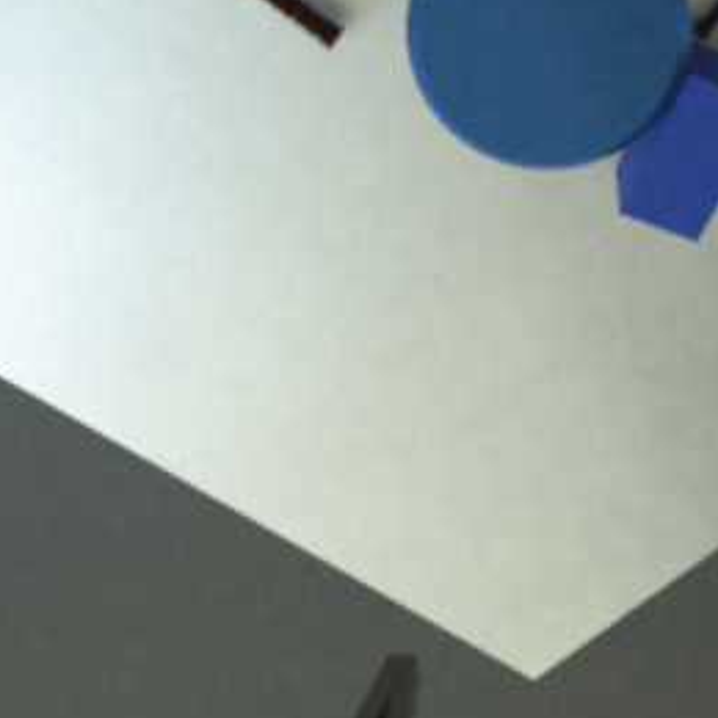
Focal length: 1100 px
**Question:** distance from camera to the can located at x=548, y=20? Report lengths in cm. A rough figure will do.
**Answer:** About 32 centimetres.

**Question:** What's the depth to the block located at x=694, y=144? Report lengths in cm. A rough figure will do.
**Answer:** About 33 centimetres.

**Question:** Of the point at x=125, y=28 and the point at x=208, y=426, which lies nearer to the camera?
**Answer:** The point at x=125, y=28.

